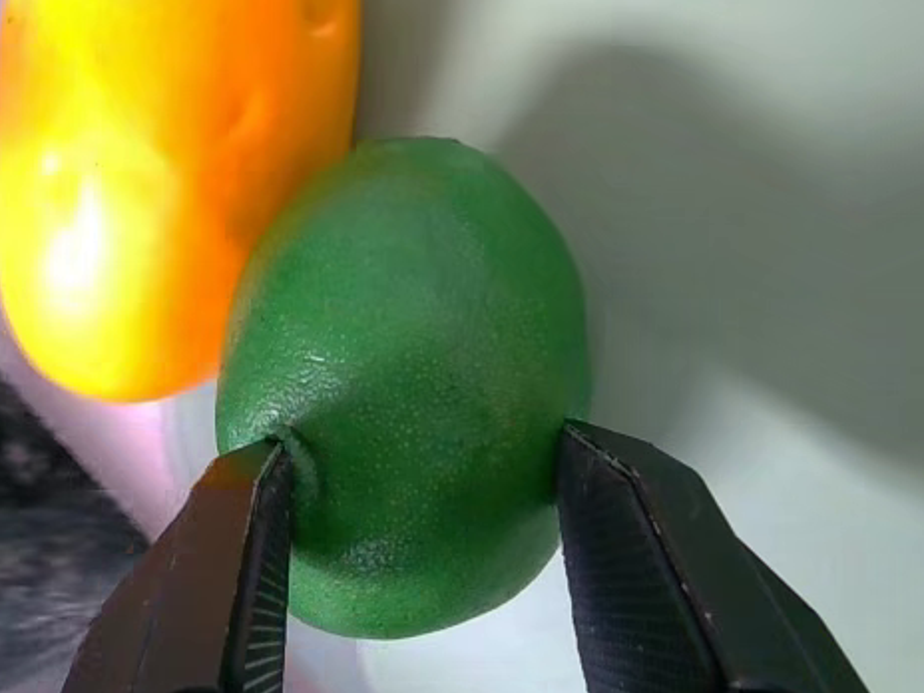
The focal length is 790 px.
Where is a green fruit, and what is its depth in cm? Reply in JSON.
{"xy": [407, 339], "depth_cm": 8.9}
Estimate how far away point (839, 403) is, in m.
0.102
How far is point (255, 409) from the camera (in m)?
0.096
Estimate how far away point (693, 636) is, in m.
0.061
